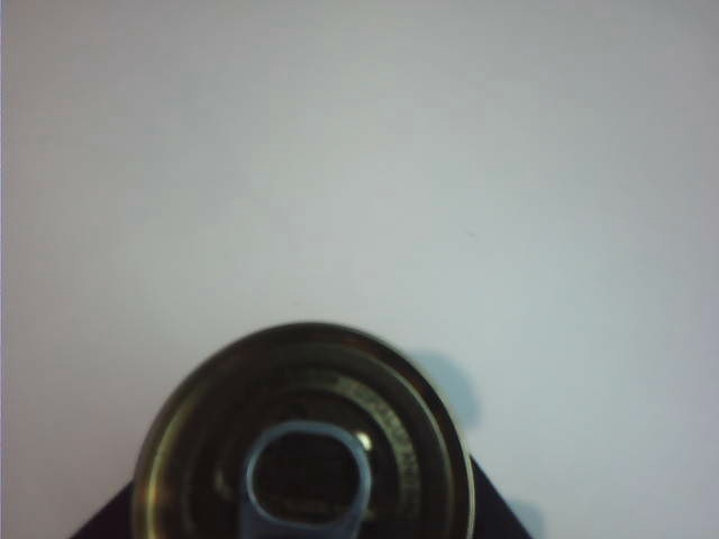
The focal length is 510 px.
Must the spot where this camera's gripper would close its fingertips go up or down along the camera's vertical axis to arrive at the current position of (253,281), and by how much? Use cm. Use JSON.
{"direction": "up", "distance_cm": 3.1}

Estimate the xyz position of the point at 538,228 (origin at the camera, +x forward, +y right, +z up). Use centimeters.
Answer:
(23.1, 7.8, 1.8)

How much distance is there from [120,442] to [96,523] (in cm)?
13.7

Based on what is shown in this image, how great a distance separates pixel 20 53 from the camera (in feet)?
1.040

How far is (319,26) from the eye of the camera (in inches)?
12.09

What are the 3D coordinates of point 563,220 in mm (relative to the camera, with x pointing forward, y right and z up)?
(232, 89, 21)

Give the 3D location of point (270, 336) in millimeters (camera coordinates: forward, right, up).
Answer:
(94, -18, -13)

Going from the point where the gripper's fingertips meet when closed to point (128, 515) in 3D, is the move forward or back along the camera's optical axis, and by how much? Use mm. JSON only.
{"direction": "back", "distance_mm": 17}

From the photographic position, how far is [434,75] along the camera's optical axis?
0.922 feet

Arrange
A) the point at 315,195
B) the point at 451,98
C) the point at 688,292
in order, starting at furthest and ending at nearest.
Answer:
the point at 451,98 → the point at 315,195 → the point at 688,292

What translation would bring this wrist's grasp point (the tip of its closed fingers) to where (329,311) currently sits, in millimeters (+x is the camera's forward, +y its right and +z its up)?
(123, -7, 18)

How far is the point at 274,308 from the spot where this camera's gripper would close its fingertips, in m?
0.130

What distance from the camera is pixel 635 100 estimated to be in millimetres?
262

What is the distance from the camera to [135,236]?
24.4 cm

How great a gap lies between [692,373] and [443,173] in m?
0.134

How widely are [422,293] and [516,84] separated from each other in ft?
0.437

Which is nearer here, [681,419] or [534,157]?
[681,419]

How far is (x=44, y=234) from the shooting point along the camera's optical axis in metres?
0.248

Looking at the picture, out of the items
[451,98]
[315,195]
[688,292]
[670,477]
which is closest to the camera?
[670,477]

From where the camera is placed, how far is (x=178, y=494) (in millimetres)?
85

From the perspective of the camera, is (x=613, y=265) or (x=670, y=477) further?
(x=613, y=265)

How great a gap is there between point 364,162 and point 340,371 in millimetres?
181

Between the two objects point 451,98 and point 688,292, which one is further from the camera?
point 451,98

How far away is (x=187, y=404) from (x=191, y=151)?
20.6 centimetres

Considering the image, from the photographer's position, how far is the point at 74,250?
0.795ft

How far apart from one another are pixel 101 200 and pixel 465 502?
0.783 feet

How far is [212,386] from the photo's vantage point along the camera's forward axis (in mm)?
91
